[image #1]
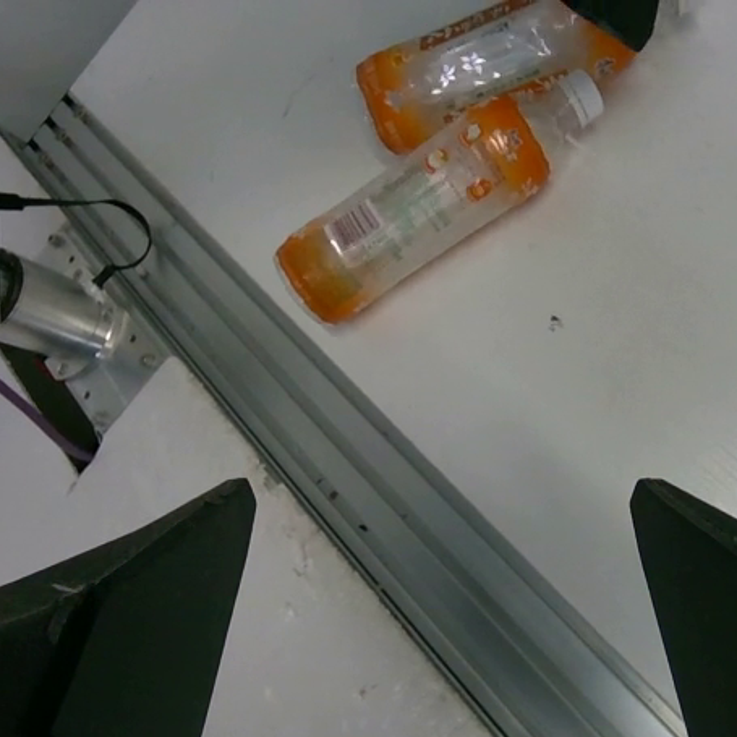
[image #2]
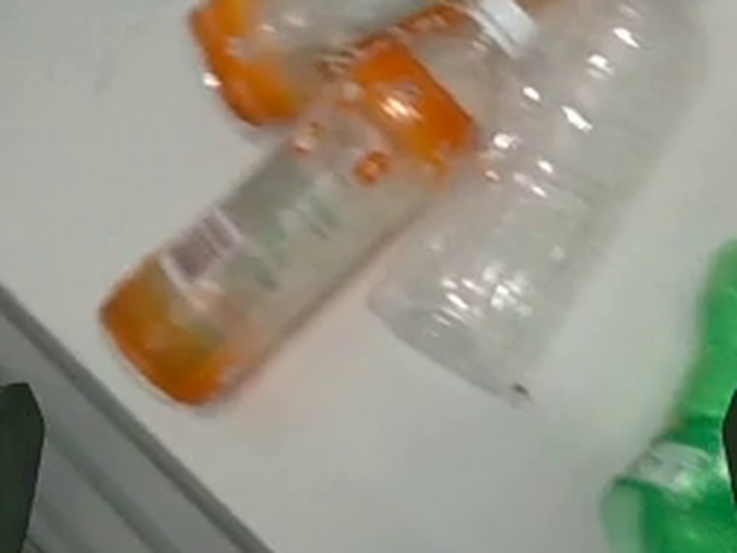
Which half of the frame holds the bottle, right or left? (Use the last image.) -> Left
